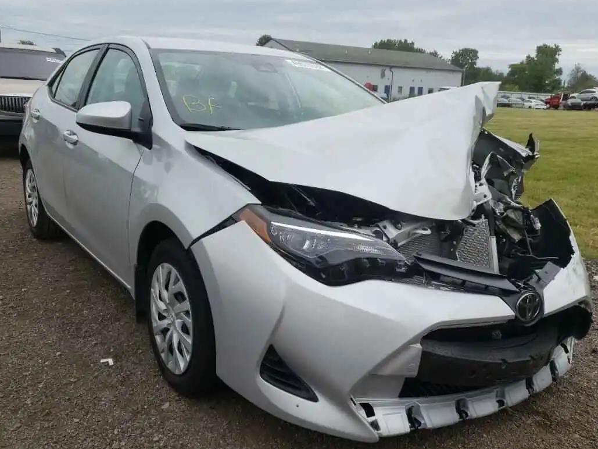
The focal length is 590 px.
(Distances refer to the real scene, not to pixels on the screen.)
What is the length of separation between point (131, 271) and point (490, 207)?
1855 millimetres

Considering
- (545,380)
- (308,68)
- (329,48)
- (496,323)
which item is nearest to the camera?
(496,323)

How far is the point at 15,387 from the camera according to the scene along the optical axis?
9.32ft

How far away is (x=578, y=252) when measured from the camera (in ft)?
9.10

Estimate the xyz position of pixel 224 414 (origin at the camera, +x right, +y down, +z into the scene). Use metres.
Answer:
(-0.34, 0.85, 2.62)

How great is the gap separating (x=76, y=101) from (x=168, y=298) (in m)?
2.00

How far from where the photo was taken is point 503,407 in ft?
7.81

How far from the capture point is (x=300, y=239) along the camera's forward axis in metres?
2.17

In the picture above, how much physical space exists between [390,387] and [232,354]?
63 centimetres

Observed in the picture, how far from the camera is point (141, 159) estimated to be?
2.93 metres

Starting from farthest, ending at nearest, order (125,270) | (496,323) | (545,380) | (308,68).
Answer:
(308,68) → (125,270) → (545,380) → (496,323)

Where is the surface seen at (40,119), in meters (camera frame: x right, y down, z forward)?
(-1.96, -0.79, 4.52)

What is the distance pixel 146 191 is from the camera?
280 cm

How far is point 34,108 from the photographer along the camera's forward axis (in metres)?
4.76

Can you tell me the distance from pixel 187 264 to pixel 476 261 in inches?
49.8

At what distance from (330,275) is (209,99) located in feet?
4.98

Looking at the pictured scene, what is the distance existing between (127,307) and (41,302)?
583 millimetres

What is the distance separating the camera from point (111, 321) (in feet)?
11.6

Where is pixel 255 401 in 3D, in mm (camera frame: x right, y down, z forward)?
(-170, 690, 2275)

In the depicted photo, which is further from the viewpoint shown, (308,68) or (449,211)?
(308,68)

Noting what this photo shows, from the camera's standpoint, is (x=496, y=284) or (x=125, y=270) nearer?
(x=496, y=284)

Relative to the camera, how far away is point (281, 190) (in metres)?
2.36

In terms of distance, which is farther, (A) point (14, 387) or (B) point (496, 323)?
(A) point (14, 387)
